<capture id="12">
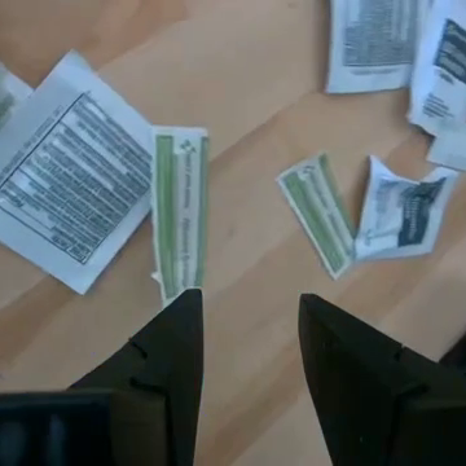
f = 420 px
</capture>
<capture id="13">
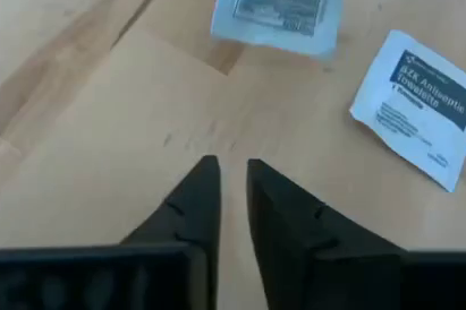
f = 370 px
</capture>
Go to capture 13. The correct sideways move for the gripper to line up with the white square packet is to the right.
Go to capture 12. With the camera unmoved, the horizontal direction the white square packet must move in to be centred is right.
